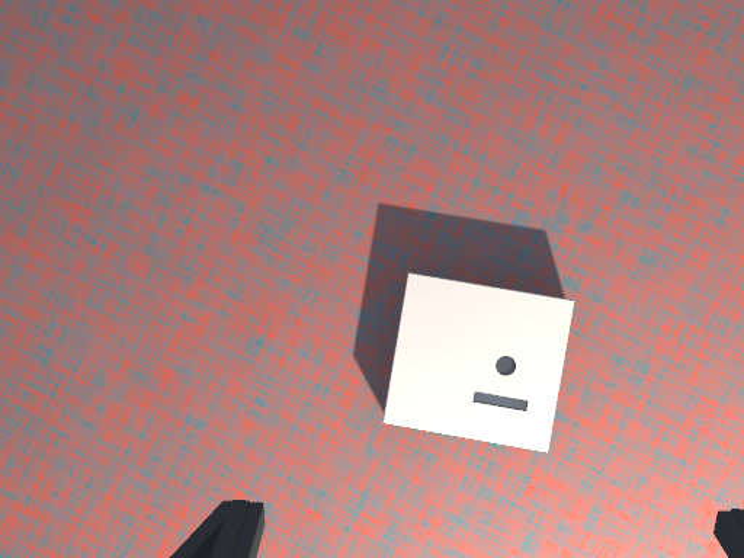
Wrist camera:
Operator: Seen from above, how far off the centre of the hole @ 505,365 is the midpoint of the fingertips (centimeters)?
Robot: 3.7
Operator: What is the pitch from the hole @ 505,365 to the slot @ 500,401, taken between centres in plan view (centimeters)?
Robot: 1.8
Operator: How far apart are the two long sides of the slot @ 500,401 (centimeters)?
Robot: 0.6
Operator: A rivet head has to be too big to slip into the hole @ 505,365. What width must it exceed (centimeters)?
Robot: 1.0
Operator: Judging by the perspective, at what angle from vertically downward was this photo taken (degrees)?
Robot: 3
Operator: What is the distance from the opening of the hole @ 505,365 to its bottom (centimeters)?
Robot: 1.4
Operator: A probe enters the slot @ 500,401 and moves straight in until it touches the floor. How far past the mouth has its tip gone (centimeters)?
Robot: 0.5
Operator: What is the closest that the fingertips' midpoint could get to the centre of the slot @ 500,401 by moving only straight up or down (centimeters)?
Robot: 4.3
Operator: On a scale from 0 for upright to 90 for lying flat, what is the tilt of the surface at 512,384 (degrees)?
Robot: 89
